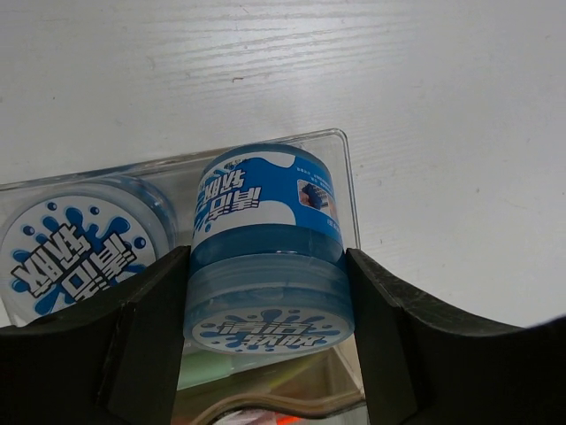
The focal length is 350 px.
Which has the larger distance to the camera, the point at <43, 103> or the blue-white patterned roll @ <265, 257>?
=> the point at <43, 103>
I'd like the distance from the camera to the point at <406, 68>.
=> 0.223 meters
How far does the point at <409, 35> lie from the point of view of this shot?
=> 0.218 meters
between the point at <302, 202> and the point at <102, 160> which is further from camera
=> the point at <102, 160>
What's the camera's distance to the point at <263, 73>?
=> 0.203 meters
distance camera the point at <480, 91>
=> 0.239 meters
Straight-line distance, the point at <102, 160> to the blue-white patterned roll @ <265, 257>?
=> 0.137 meters
